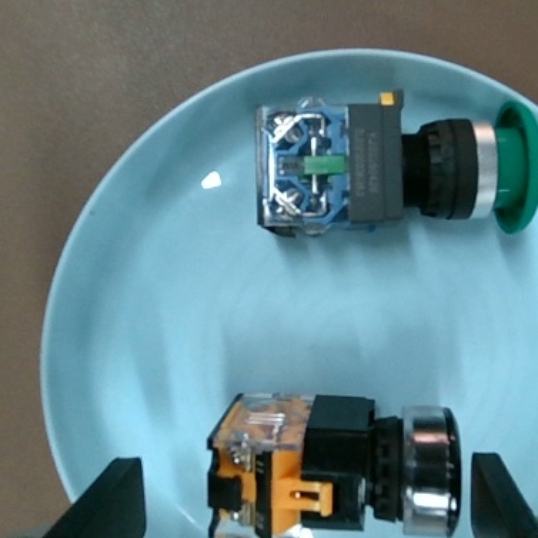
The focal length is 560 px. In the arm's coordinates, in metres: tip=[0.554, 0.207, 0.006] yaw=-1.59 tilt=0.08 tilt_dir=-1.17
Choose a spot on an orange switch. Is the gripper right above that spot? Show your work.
Orange switch: pixel (334, 465)
Spot straight below the gripper: (310, 466)
Error right in the image ≈ 0.006 m
Error up in the image ≈ 0.008 m
Image right, in the arm's axes = (cos(yaw), sin(yaw)) = (cos(-1.59), sin(-1.59)) = (-0.019, -1.000)
Image up, in the arm's axes = (-sin(yaw), cos(yaw)) = (1.000, -0.019)
Move = error right · image right + error up · image up = 0.006 · (-0.019, -1.000) + 0.008 · (1.000, -0.019) = (0.008, -0.006) m
New position = tip + move = (0.554, 0.207) + (0.008, -0.006) = (0.562, 0.201) m
Length of the move = √(0.008² + (-0.006)²) = 0.010 m
Lined up (within 0.02 m)? 0.010 < 0.02, so yes
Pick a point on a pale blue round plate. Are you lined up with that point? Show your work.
Pale blue round plate: pixel (141, 251)
Spot straight below the gripper: (310, 466)
Error right in the image ≈ -0.050 m
Error up in the image ≈ 0.064 m
Image right, in the arm's axes = (cos(yaw), sin(yaw)) = (cos(-1.59), sin(-1.59)) = (-0.019, -1.000)
Image up, in the arm's axes = (-sin(yaw), cos(yaw)) = (1.000, -0.019)
Move = error right · image right + error up · image up = -0.050 · (-0.019, -1.000) + 0.064 · (1.000, -0.019) = (0.065, 0.049) m
New position = tip + move = (0.554, 0.207) + (0.065, 0.049) = (0.619, 0.256) m
Length of the move = √(0.065² + 0.049²) = 0.081 m
Lined up (within 0.02 m)? 0.081 ≥ 0.02, so no
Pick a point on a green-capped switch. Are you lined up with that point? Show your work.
Green-capped switch: pixel (384, 170)
Spot straight below the gripper: (310, 466)
Error right in the image ≈ 0.022 m
Error up in the image ≈ 0.085 m
Image right, in the arm's axes = (cos(yaw), sin(yaw)) = (cos(-1.59), sin(-1.59)) = (-0.019, -1.000)
Image up, in the arm's axes = (-sin(yaw), cos(yaw)) = (1.000, -0.019)
Move = error right · image right + error up · image up = 0.022 · (-0.019, -1.000) + 0.085 · (1.000, -0.019) = (0.085, -0.024) m
New position = tip + move = (0.554, 0.207) + (0.085, -0.024) = (0.639, 0.183) m
Length of the move = √(0.085² + (-0.024)²) = 0.088 m
Lined up (within 0.02 m)? 0.088 ≥ 0.02, so no
